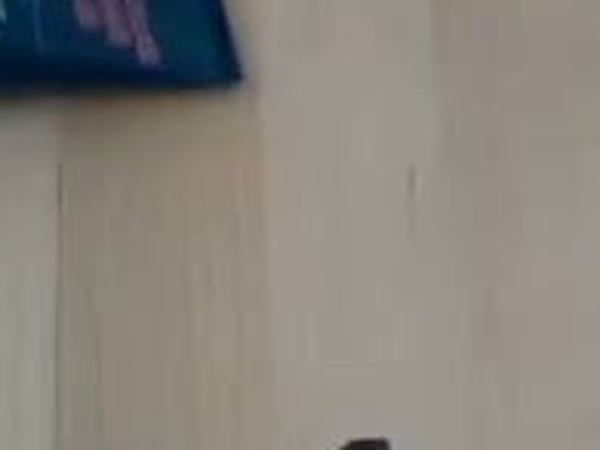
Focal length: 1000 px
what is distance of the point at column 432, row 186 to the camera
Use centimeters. Depth: 25.4 cm.
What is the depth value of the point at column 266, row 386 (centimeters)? The depth is 23.2 cm.
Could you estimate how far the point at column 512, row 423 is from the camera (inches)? That's 9.0 in.
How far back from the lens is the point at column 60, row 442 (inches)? Its depth is about 8.9 in.
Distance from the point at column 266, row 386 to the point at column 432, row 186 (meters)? Around 0.066 m.
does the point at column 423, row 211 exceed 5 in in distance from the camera yep
